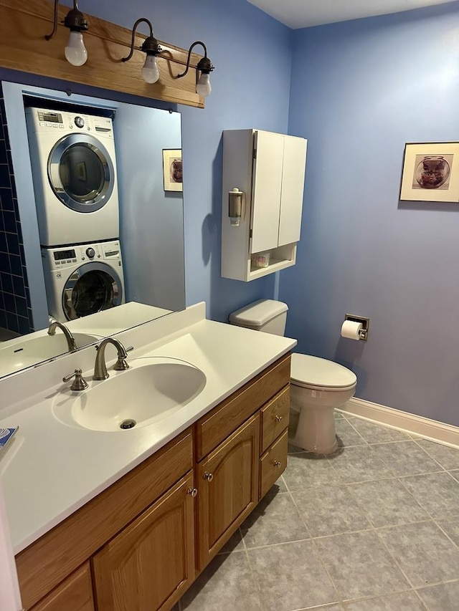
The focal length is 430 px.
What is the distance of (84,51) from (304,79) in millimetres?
1738

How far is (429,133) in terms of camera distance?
234 centimetres

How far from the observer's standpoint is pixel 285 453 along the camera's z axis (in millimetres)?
2125

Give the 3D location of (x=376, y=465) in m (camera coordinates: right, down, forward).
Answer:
(0.83, 0.91, 2.42)

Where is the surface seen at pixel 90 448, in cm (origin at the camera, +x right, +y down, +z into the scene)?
(-38, 39, 117)

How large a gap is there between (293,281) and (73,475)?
85.6 inches

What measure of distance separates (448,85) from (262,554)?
8.07 ft

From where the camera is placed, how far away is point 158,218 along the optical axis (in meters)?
1.88

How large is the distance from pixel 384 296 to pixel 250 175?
117 cm

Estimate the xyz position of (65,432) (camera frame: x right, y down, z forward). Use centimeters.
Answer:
(-47, 37, 124)

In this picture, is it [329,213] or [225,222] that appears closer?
[225,222]

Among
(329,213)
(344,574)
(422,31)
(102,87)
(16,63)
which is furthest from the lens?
(329,213)

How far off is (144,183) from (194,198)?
336mm

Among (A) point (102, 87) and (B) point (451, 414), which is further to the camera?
(B) point (451, 414)

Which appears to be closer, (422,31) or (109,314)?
(109,314)

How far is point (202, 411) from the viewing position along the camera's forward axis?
54.7 inches

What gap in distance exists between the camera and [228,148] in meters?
2.14

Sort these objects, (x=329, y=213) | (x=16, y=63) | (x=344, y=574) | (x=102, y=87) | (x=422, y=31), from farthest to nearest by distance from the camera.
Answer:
(x=329, y=213) > (x=422, y=31) > (x=344, y=574) > (x=102, y=87) > (x=16, y=63)

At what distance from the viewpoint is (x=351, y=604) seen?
5.34 ft

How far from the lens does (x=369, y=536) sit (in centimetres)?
194

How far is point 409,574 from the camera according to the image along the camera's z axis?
1.76m

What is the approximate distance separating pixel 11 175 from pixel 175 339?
0.98 m

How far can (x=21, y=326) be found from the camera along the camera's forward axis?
4.59ft
